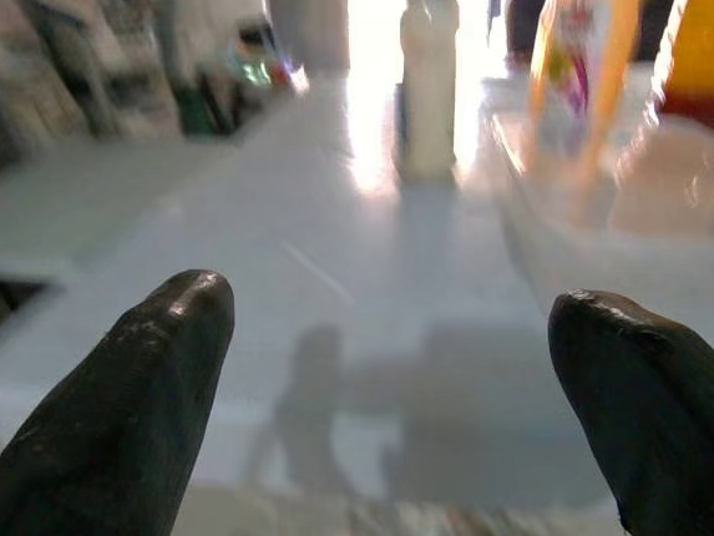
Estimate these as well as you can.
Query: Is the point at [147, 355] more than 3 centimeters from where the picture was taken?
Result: yes
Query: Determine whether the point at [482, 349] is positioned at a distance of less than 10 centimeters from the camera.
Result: no
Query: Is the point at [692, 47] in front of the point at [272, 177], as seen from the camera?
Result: yes
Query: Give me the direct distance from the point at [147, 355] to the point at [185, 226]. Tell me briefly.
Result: I get 27.5 centimeters.
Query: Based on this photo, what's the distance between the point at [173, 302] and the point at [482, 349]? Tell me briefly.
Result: Looks like 15.3 centimeters.
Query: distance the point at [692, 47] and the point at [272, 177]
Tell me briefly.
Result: roughly 29.1 centimeters
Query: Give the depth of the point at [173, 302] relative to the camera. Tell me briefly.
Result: 8.2 centimeters.
